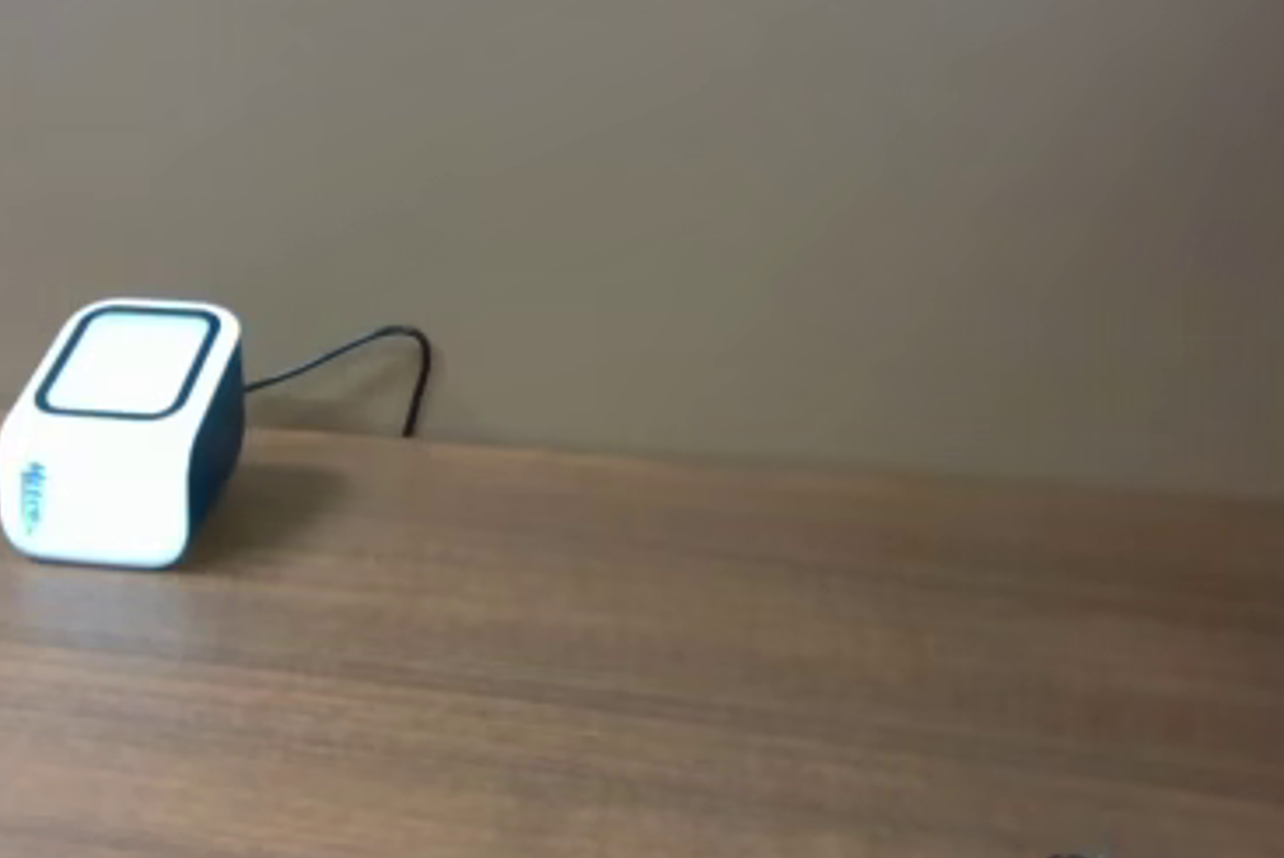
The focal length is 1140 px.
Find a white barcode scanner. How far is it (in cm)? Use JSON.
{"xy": [124, 425], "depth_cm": 49.1}
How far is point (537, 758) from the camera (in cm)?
39.1
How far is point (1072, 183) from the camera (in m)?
0.530
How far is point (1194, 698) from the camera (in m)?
0.422
